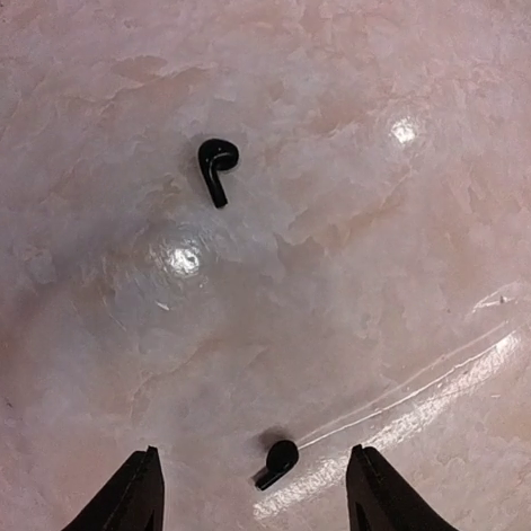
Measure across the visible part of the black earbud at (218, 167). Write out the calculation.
Physical size: about 3.1 cm
Opposite edges: (218, 140), (218, 208)
Size in the image = 208 - 140 = 68 px
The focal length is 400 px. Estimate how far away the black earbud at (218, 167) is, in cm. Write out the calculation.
Depth = focal length * physical size / size in the image = 400 * 3.1 / 68 = 18.2 cm
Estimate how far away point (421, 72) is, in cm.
19.1
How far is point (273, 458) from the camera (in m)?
0.177
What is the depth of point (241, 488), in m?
0.183
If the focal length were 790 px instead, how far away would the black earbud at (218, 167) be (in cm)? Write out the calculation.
Depth = focal length * physical size / size in the image = 790 * 3.1 / 68 = 36.0 cm
